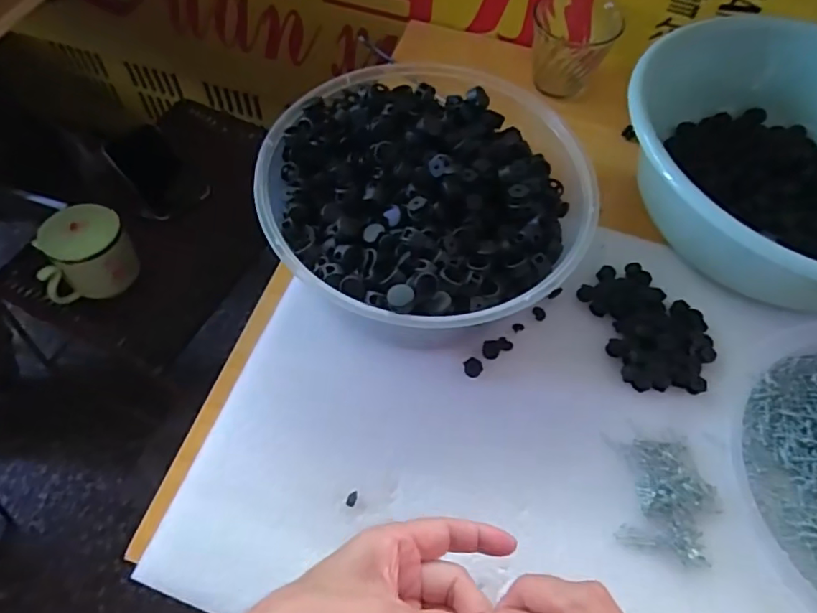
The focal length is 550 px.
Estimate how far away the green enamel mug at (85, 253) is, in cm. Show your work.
Edge pixels: (32, 245), (133, 245)
True size: about 12.0 cm
Size in pixels = 133 - 32 = 101 px
Distance = focal length * true size / size in pixels = 550 * 12.0 / 101 = 65.3 cm
